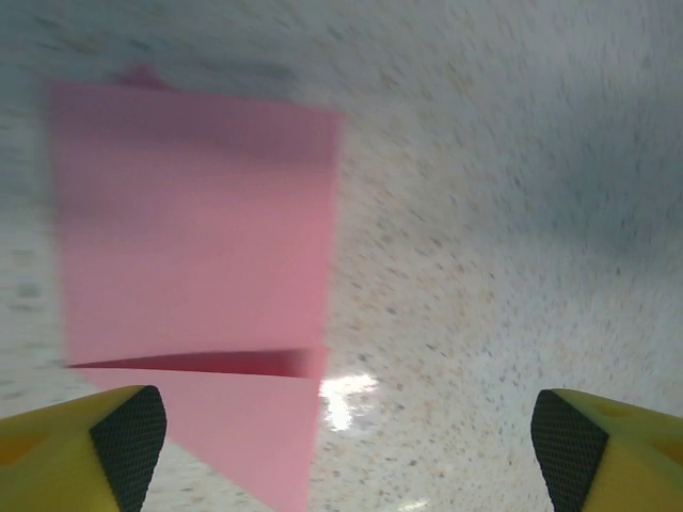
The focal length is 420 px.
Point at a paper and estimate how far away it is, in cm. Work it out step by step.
Location: (195, 208)
Opposite edges: (175, 441), (195, 94)
Size in the image = sqrt((195 - 175)**2 + (441 - 94)**2) = 348 px
True size ~ 13.7 cm
Distance = focal length * true size / size in the image = 420 * 13.7 / 348 = 16.5 cm
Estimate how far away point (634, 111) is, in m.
0.251
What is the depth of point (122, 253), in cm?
15.0
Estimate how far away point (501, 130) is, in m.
0.212
